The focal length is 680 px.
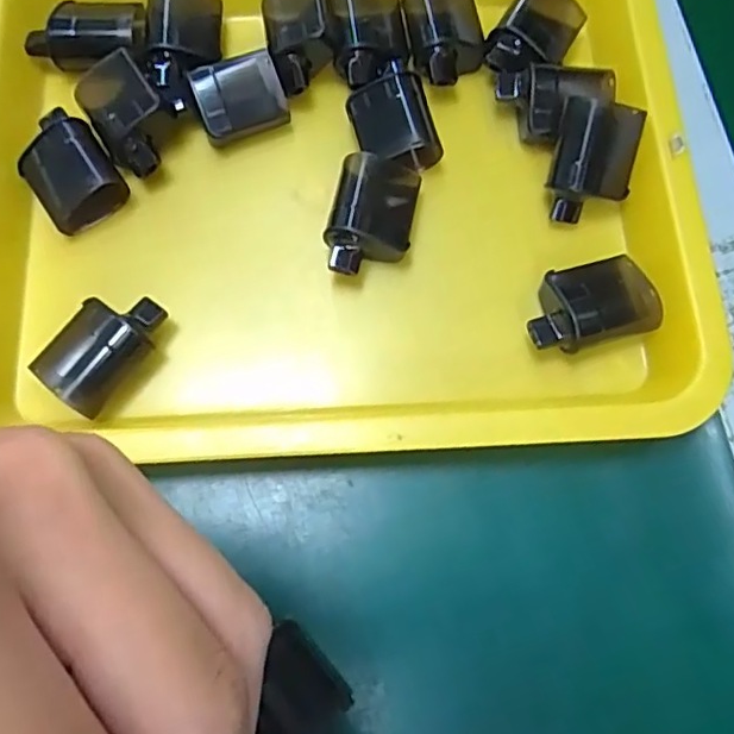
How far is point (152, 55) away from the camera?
32.7cm

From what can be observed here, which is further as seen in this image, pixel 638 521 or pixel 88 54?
pixel 88 54

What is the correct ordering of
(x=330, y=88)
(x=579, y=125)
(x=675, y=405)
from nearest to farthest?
(x=675, y=405), (x=579, y=125), (x=330, y=88)

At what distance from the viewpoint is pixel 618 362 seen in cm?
30.9

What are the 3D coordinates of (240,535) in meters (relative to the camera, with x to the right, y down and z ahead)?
(-0.052, 0.070, 0.284)

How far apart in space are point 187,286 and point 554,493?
0.194m

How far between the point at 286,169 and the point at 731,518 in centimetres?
25.6

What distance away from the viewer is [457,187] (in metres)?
0.334

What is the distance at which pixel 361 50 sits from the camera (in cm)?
32.8

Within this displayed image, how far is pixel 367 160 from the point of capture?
309mm

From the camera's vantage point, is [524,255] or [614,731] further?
[524,255]

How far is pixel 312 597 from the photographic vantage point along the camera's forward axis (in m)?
0.287

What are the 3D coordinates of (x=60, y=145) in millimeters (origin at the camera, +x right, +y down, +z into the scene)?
(-143, -103, 313)

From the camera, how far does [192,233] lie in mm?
327

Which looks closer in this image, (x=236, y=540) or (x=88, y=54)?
(x=236, y=540)

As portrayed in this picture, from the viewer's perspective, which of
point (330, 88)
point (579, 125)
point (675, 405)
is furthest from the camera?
point (330, 88)

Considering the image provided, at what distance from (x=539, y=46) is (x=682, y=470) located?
214 mm

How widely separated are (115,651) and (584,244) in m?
0.279

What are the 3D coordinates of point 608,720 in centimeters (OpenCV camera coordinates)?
(9.7, 14.2, 27.9)

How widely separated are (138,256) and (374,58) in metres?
0.151

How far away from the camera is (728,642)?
27.9 cm

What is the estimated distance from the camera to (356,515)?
29.4 centimetres

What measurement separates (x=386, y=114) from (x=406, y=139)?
0.058ft
